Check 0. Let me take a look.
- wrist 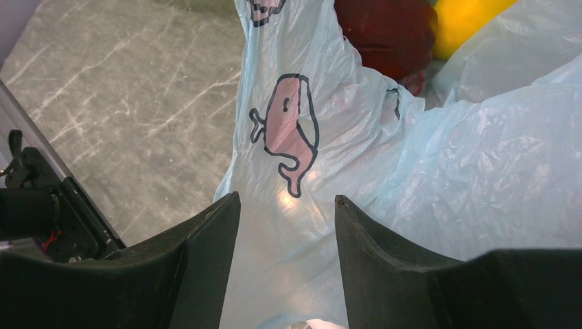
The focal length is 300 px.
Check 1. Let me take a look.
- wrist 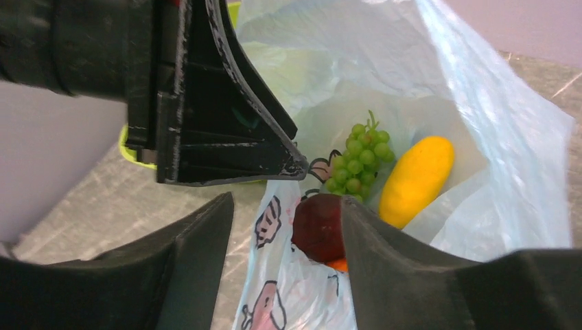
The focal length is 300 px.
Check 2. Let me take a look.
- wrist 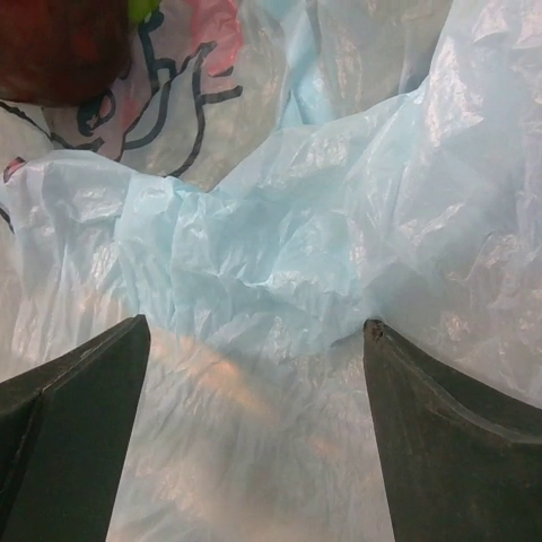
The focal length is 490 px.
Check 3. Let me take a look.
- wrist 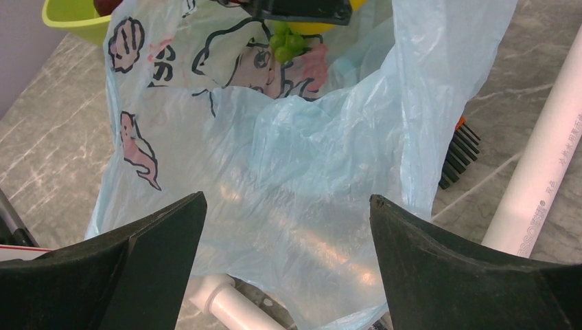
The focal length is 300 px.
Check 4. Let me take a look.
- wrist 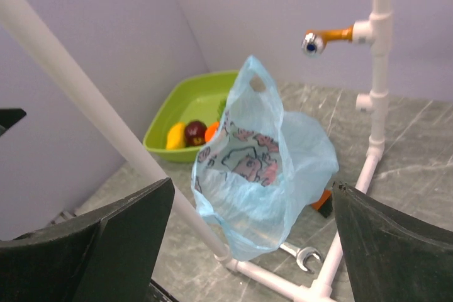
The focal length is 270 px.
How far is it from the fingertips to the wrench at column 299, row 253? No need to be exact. around 0.43 m
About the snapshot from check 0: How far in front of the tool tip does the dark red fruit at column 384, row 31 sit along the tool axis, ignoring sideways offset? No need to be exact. around 0.11 m
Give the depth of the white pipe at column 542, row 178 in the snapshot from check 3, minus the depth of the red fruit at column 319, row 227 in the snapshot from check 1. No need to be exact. -0.12 m
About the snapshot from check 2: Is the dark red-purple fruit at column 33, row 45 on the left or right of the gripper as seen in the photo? left
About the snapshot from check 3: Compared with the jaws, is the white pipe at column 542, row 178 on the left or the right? right
